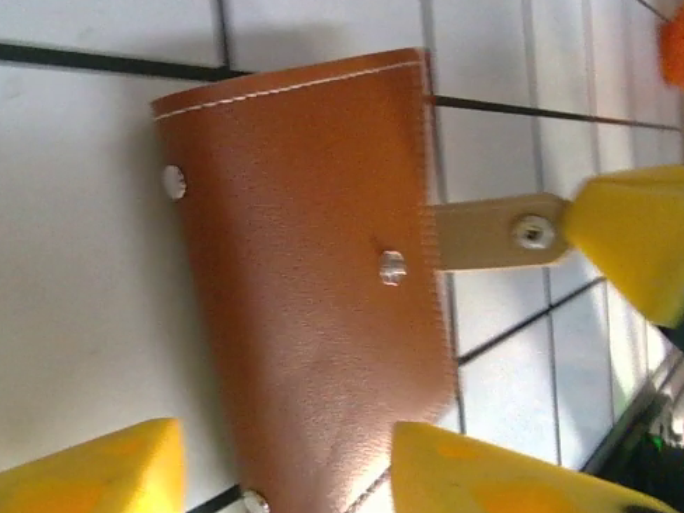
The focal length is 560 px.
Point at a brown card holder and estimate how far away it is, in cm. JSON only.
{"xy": [296, 175], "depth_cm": 11.8}
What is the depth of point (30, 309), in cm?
10.0
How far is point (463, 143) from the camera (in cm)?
21.9
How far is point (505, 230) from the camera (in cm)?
16.3
